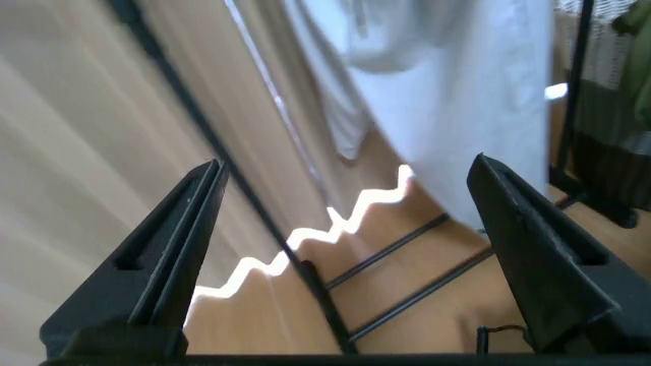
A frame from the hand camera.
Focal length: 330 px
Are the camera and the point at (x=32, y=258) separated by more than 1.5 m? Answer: no
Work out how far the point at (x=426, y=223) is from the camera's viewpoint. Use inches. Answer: 36.5
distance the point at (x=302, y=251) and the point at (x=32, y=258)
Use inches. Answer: 24.4
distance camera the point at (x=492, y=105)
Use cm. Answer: 42.5
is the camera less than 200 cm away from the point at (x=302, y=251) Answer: yes
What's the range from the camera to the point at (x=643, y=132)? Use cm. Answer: 65.9
